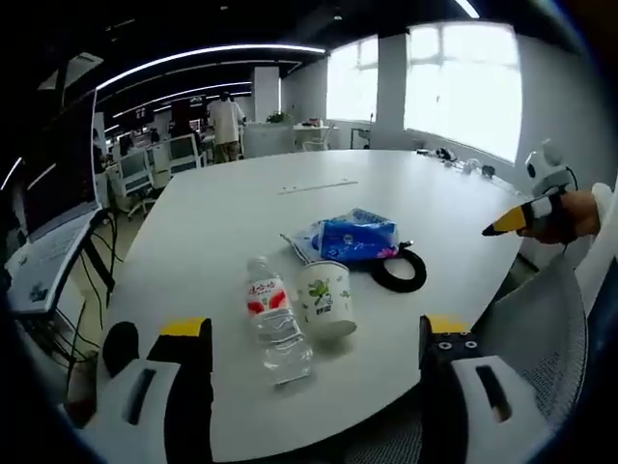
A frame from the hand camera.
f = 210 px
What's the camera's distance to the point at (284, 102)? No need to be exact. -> 582 centimetres
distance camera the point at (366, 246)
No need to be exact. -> 34 centimetres
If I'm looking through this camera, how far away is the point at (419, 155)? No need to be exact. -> 143 centimetres
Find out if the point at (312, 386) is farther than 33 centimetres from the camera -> no
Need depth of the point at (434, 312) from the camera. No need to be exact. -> 25 centimetres
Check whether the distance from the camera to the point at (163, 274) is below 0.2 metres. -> no
